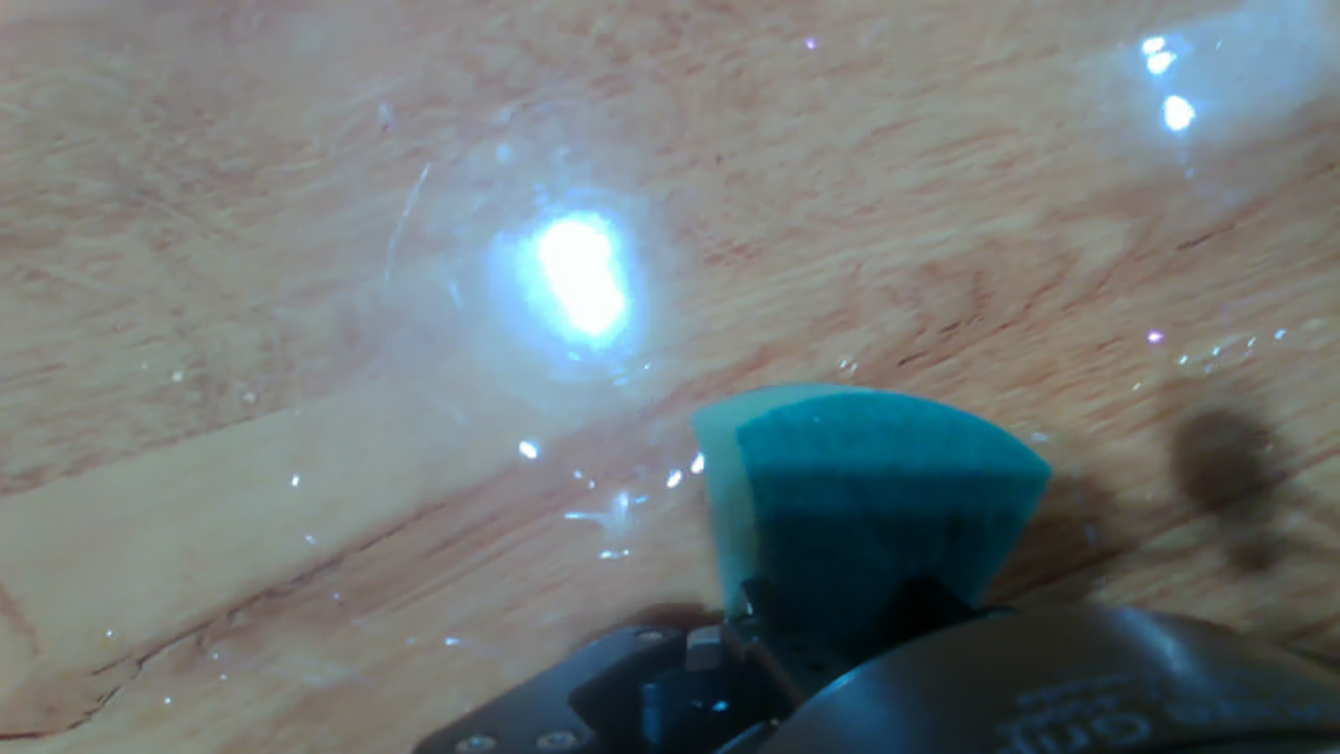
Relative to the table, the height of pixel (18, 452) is 0.0 cm.
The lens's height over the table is 22.5 cm.
